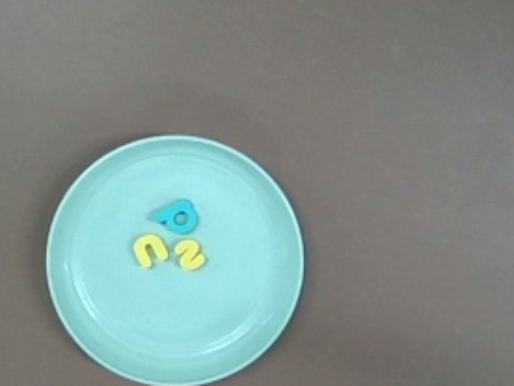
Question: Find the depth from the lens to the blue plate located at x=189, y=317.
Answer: Looks like 58.6 cm.

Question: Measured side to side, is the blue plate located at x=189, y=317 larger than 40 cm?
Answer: No.

